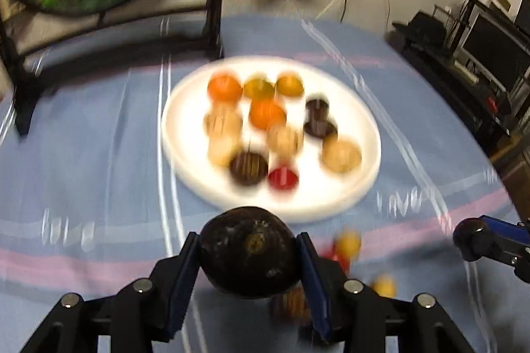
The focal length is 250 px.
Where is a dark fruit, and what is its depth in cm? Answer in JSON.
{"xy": [249, 256], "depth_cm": 10.1}
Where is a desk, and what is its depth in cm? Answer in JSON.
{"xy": [61, 200], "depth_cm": 22.3}
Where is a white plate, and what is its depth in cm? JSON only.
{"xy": [367, 163], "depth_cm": 26.0}
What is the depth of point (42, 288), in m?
0.165
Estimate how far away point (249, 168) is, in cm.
22.8
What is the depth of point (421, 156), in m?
0.298
